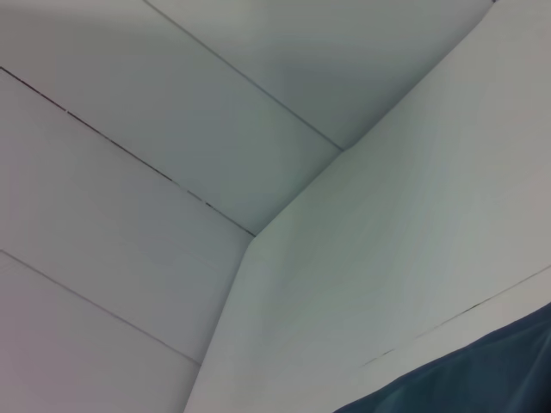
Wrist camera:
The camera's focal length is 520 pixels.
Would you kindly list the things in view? Pale panels, thin seam lines, a dark blue-teal item.
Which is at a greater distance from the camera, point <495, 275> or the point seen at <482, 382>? point <495, 275>
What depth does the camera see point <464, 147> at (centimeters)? 64.8
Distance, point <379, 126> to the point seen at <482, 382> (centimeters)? 66.6
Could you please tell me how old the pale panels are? I can't tell from the photo.
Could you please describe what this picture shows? The picture shows a tilted view of plain, pale panelled surfaces meeting at an angle, with thin dark seam lines and a dark blue-teal item at the lower right.
